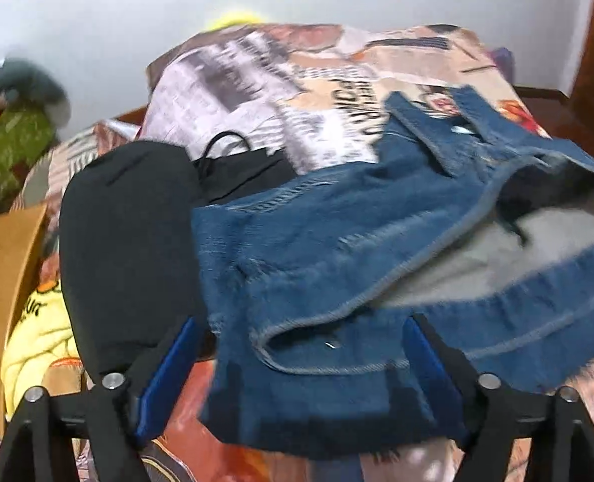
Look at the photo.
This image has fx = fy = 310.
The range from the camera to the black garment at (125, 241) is 26 cm.
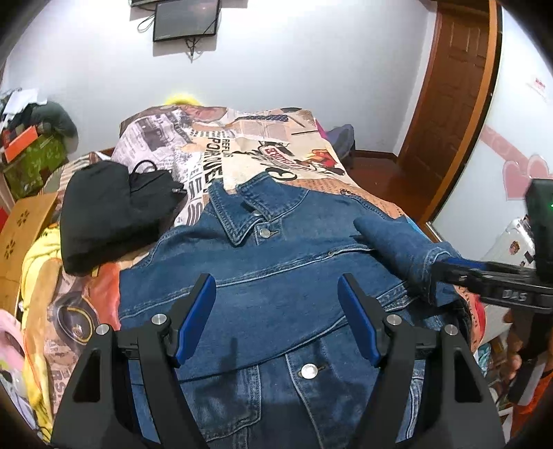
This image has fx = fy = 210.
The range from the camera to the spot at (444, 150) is 139 cm.
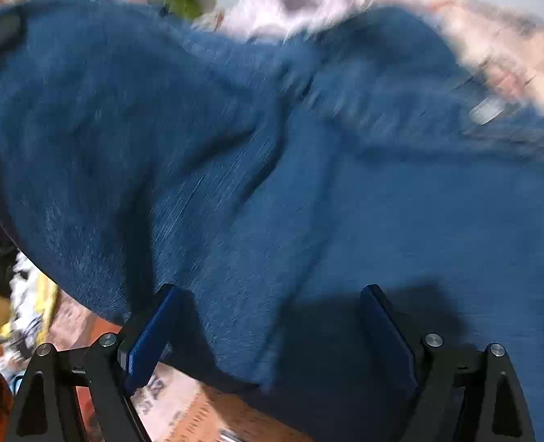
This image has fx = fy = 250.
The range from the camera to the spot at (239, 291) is 12 cm.
